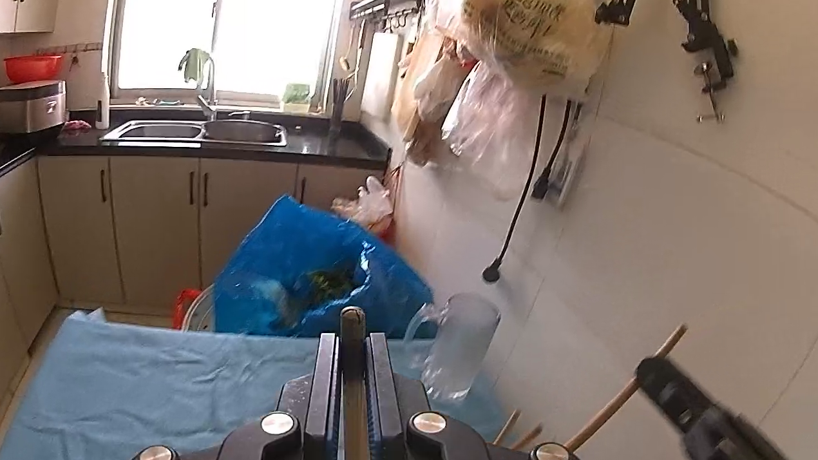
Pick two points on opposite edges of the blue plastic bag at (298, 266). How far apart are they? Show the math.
Physical size ~ 40.5 cm
Opposite edges: (227, 264), (413, 271)
Size in pixels = sqrt((413 - 227)**2 + (271 - 264)**2) = 186 px
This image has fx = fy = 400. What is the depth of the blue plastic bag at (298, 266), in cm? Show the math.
Depth = focal length * physical size / size in pixels = 400 * 40.5 / 186 = 87.1 cm
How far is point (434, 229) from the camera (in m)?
1.087
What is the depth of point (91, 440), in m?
0.365
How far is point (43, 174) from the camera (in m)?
1.210
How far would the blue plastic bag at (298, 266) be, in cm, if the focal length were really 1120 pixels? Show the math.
Depth = focal length * physical size / size in pixels = 1120 * 40.5 / 186 = 243.9 cm
